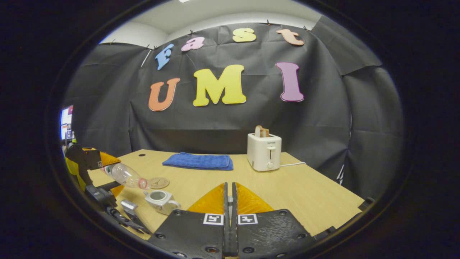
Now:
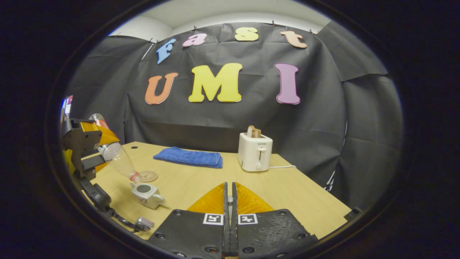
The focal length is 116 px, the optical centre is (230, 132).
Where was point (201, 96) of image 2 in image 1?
[205, 100]
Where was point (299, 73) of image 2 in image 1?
[300, 70]
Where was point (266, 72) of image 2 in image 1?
[268, 71]
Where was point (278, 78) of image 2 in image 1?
[280, 77]
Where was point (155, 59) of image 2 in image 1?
[154, 65]
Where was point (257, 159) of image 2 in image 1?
[267, 158]
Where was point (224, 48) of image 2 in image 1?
[224, 50]
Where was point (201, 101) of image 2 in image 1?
[206, 105]
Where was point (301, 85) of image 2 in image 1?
[303, 82]
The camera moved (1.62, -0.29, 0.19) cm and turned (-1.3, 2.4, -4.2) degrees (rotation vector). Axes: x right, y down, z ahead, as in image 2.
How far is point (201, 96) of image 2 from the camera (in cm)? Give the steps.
Same point in image 1: (205, 100)
Lens distortion: too large to triangulate
Estimated depth ≈ 68.9 cm
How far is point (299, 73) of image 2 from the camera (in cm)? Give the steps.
Same point in image 1: (300, 70)
Lens distortion: too large to triangulate
Estimated depth ≈ 53.8 cm
